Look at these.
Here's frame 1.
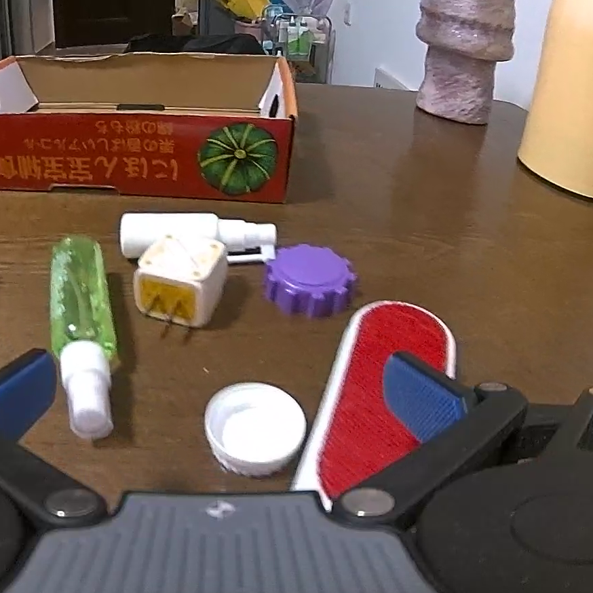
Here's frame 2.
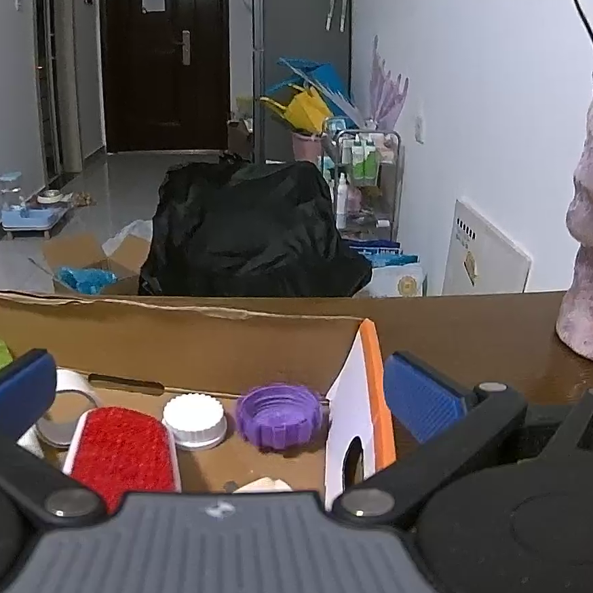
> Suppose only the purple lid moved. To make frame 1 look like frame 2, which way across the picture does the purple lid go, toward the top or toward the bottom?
Toward the bottom.
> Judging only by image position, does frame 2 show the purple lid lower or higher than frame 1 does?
Lower.
